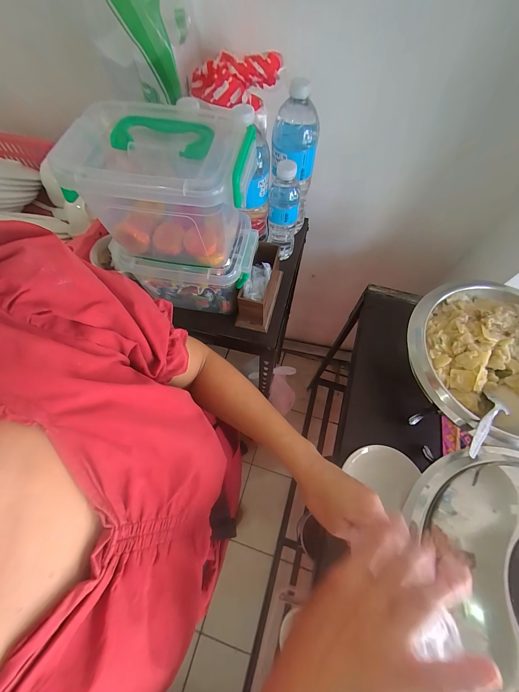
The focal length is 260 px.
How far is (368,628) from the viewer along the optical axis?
0.635ft

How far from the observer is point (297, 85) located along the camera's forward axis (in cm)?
37.8

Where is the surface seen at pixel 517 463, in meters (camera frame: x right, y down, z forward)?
(0.381, 0.173, 0.390)

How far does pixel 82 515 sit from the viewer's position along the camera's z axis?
0.517 feet

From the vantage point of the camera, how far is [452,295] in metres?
0.518

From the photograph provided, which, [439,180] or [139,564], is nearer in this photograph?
[139,564]

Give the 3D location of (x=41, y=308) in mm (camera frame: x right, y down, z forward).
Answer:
(-138, -24, 167)

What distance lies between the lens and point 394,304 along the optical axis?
0.636 m

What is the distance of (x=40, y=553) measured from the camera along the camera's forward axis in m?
0.138

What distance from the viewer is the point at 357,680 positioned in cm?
17.8

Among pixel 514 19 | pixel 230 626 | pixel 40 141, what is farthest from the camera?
pixel 230 626

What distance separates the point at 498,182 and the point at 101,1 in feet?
2.886

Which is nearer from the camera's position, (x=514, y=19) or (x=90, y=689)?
(x=90, y=689)

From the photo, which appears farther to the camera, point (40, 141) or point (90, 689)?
point (40, 141)

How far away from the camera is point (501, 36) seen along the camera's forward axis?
38.1cm

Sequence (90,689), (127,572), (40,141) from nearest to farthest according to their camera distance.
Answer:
(90,689) < (127,572) < (40,141)

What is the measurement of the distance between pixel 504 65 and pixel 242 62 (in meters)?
0.427

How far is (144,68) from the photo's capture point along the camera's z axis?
0.427 m

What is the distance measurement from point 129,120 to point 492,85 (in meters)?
0.615

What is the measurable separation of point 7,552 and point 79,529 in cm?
3.4

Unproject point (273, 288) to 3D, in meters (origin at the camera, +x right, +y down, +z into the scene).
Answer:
(0.029, -0.119, 0.540)

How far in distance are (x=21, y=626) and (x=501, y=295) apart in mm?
754

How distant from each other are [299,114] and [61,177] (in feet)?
1.242
